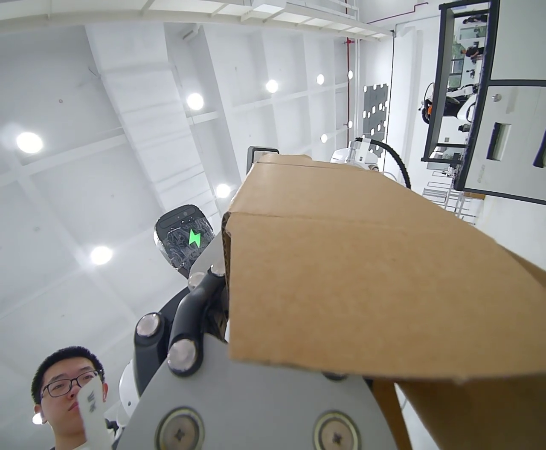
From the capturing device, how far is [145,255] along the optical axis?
397.3 cm

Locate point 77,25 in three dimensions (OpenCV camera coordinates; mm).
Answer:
(-2702, -2857, 2602)

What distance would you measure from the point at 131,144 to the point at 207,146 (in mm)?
1426

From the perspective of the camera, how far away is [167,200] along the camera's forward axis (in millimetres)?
3843

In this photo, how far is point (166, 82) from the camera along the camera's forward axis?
3347mm

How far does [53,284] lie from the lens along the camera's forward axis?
309.3 centimetres

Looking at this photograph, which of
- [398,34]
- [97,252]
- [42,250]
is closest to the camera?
[42,250]

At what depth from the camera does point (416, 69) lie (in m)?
5.002

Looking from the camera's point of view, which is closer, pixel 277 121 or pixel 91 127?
pixel 91 127

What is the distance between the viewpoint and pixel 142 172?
11.786 feet

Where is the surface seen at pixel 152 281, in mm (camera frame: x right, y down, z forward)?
(-2289, 1241, 4183)

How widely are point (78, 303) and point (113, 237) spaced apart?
1251 millimetres

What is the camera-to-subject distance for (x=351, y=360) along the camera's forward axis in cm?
5.3

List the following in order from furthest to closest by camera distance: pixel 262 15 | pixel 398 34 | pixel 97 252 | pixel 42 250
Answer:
pixel 398 34, pixel 262 15, pixel 97 252, pixel 42 250

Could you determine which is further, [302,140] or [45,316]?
[302,140]

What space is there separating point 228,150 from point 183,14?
7.925 ft

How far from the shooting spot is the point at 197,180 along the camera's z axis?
4119mm

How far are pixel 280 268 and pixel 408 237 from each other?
0.056 meters

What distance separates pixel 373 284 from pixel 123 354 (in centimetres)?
569.6

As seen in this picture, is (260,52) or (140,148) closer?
(140,148)

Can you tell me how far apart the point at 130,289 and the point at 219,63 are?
184.60 inches

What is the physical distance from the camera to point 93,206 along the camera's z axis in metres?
3.249

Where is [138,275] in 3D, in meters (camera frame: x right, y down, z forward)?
(-2.463, 1.073, 3.974)
